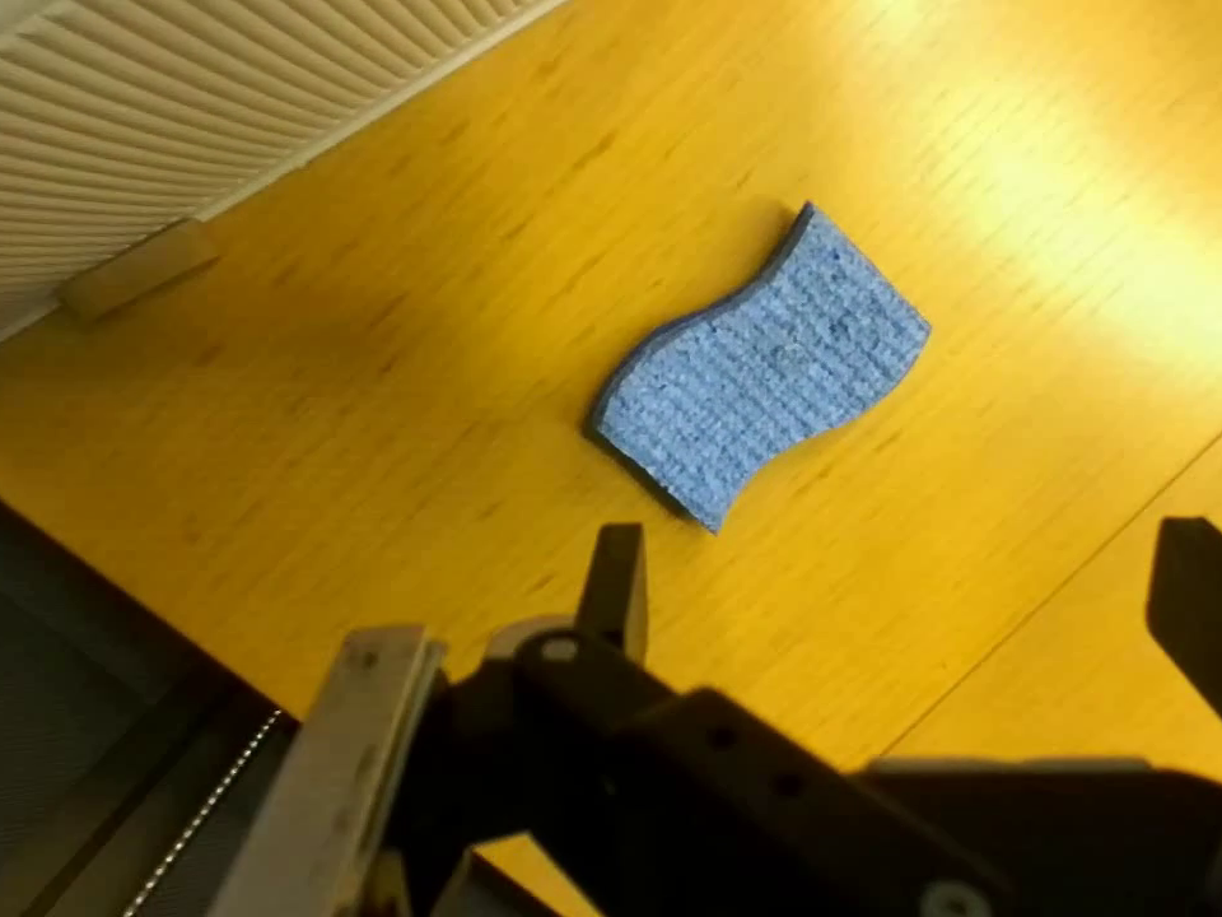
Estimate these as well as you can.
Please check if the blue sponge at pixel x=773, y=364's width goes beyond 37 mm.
Yes.

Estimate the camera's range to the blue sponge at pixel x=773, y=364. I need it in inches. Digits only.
13.3

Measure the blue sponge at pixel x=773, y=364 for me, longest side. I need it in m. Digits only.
0.112

